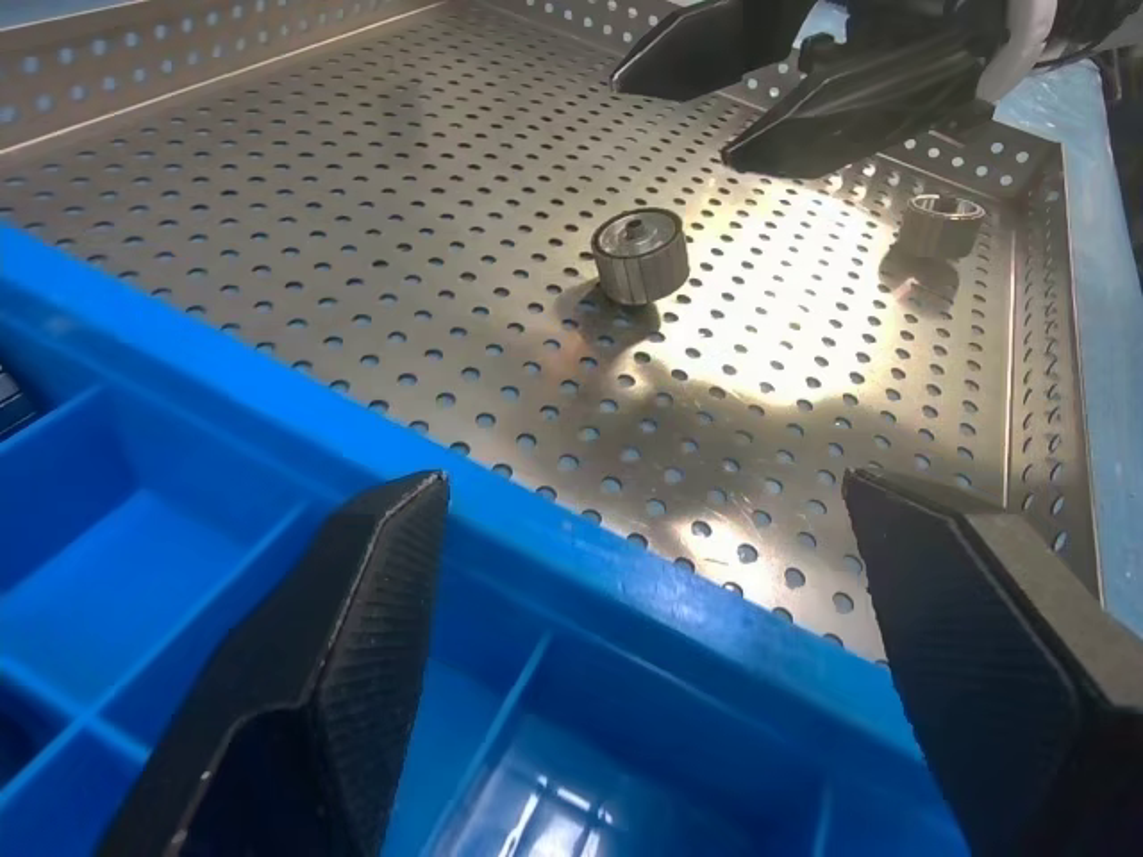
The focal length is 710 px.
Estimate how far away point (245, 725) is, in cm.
5.7
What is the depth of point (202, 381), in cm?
14.1
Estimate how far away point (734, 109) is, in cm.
44.2
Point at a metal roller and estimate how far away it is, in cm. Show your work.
Location: (640, 245)
Endpoints: (598, 267), (685, 246)
Size in pixels = sqrt((685 - 598)^2 + (267 - 246)^2) = 89 px
True size ≈ 3.4 cm
Depth = focal length * true size / size in pixels = 710 * 3.4 / 89 = 27.1 cm
